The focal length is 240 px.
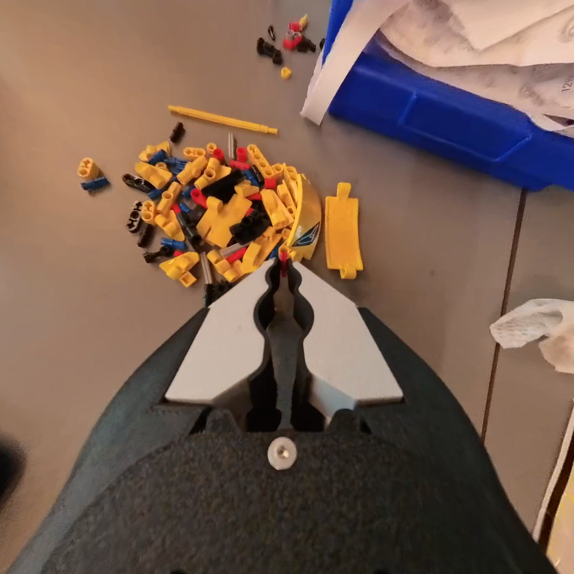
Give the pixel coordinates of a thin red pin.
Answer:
(283, 269)

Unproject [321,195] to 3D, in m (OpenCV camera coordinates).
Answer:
(0.027, -0.070, 0.184)

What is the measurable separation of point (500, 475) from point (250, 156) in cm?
26.3

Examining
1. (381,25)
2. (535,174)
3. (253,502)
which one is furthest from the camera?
(535,174)

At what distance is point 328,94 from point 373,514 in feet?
0.661

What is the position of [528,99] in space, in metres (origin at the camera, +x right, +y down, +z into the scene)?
(0.166, -0.129, 0.165)

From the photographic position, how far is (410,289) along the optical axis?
17.0 cm

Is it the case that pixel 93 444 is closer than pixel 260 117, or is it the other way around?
pixel 93 444

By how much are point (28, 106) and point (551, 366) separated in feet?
1.375

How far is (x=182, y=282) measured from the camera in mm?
152

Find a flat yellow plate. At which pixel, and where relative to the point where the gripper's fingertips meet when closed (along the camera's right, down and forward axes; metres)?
[341, 230], offset (0.040, -0.025, 0.018)

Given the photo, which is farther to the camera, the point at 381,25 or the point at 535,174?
the point at 535,174

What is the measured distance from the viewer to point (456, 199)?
0.194 meters

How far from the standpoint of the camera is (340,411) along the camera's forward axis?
0.060m

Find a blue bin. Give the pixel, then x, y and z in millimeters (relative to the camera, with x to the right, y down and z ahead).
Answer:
[435,124], at (102, -112, 166)

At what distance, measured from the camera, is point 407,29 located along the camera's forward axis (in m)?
0.161

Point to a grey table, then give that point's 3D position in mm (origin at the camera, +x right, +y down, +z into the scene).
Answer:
(77, 93), at (-163, -151, 188)

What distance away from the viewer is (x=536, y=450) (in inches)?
5.84

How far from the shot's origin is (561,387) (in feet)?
0.525

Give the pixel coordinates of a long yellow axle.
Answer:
(222, 119)

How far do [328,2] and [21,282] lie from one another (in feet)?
1.199

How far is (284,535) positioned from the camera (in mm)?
40

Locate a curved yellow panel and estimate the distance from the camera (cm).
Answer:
(305, 223), 15.7 cm
